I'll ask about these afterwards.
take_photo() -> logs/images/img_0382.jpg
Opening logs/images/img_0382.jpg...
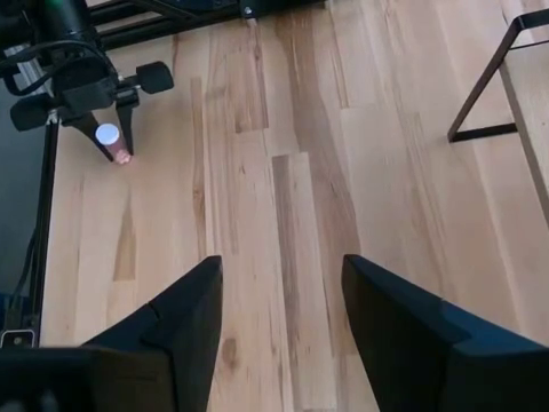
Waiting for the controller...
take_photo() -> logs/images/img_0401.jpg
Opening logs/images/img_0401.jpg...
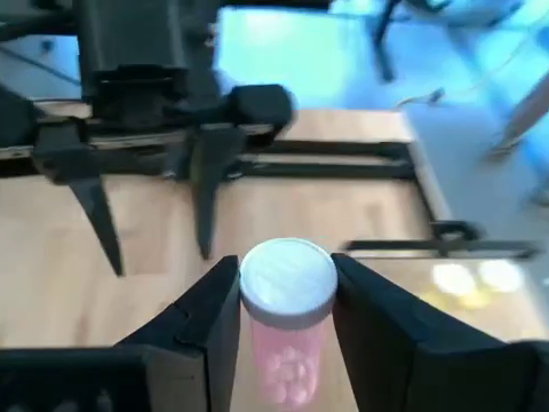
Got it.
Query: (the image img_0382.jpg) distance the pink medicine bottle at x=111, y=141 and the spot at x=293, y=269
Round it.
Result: Approximately 10 in.
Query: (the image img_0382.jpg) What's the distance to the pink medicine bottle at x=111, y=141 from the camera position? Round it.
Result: Approximately 17 in.
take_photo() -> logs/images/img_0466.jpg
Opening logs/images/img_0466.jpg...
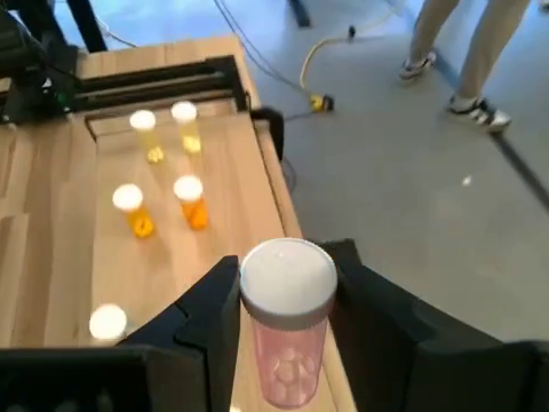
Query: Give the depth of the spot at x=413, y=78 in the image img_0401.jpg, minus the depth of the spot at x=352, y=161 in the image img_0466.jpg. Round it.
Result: 24 in.
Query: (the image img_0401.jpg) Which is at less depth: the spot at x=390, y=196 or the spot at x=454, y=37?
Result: The spot at x=390, y=196.
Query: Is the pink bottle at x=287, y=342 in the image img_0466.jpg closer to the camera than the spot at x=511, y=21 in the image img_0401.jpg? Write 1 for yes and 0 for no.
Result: 1
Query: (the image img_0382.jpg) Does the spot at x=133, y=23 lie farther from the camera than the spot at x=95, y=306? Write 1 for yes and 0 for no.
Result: 1
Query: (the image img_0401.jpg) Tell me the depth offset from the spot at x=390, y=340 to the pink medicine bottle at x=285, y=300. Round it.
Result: Approximately 1 in.
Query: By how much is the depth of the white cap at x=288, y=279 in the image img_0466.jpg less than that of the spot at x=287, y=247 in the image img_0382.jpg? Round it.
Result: 13 in.
